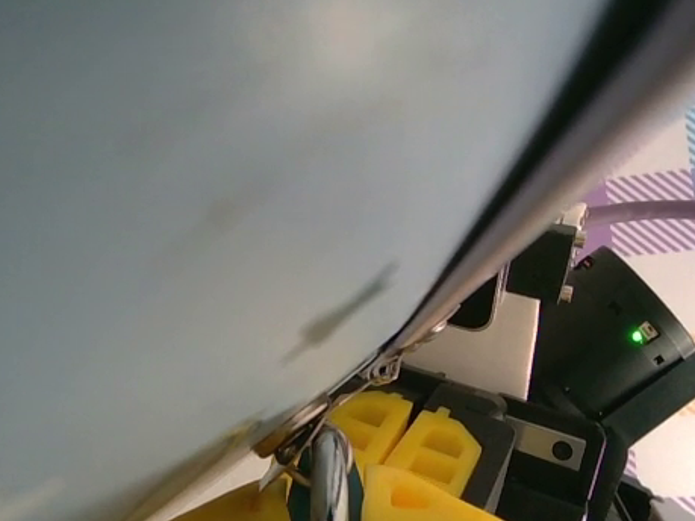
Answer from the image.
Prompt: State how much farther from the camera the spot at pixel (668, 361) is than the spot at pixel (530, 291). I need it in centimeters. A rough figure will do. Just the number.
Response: 4

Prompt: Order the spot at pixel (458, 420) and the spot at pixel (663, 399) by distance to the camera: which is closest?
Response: spot at pixel (458, 420)

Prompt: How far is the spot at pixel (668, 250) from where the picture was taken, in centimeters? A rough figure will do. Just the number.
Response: 65

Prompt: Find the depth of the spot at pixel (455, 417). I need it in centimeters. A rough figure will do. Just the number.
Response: 17

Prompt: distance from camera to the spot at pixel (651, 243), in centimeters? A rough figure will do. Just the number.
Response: 66

